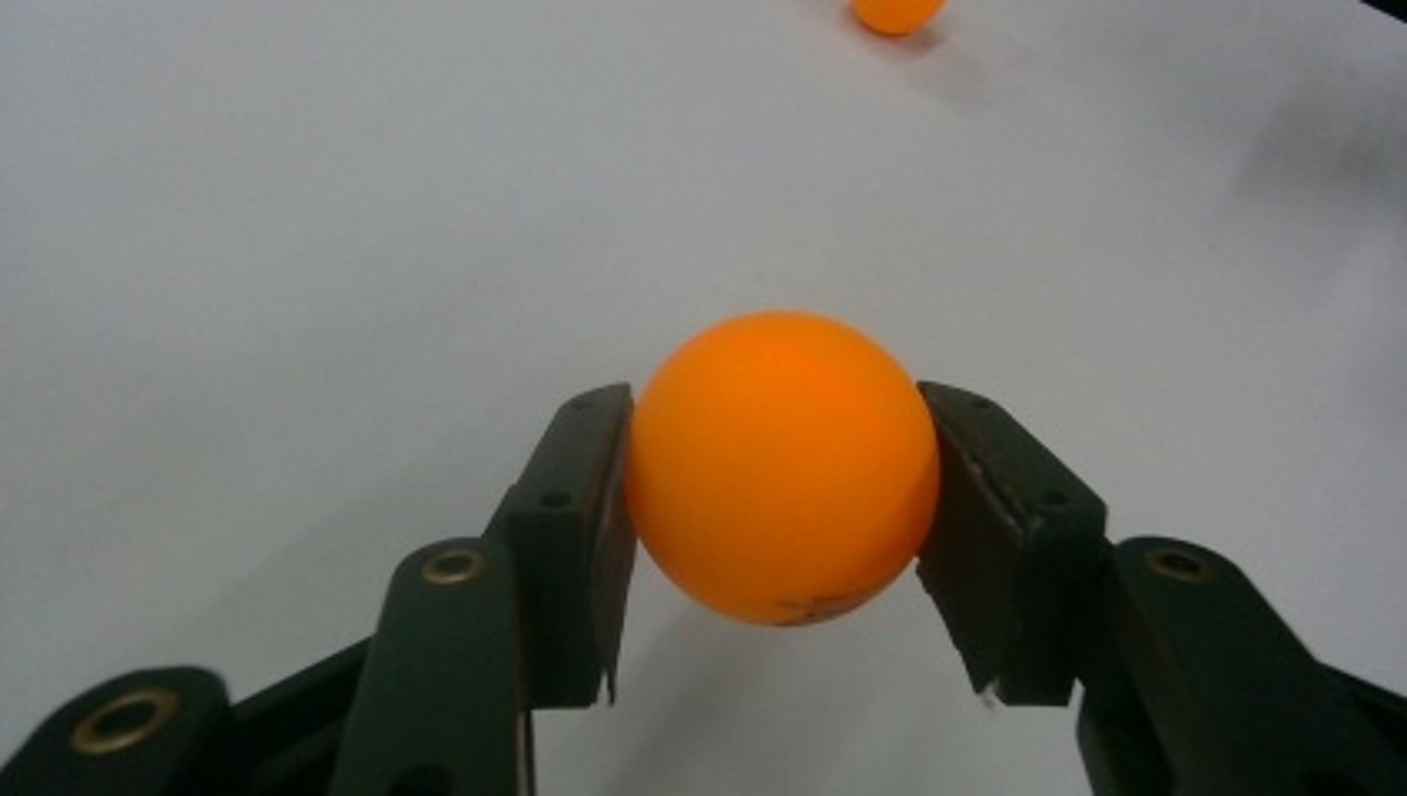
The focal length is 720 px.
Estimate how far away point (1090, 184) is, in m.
0.257
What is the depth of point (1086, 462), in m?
0.189
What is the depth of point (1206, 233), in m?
0.252
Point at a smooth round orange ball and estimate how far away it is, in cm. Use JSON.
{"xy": [784, 439], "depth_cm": 6.8}
